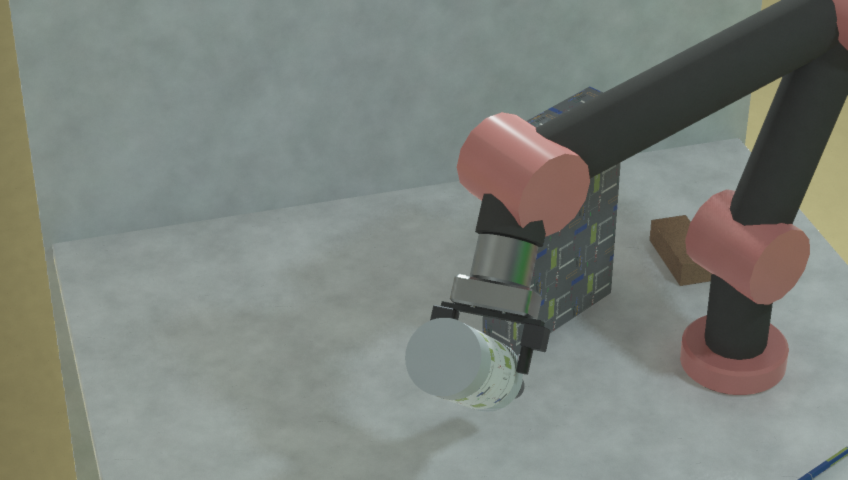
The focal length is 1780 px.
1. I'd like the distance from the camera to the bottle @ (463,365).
6 feet
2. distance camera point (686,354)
7 feet
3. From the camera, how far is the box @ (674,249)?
8 feet
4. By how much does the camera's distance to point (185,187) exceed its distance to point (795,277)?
1 foot
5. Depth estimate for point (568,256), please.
7 feet
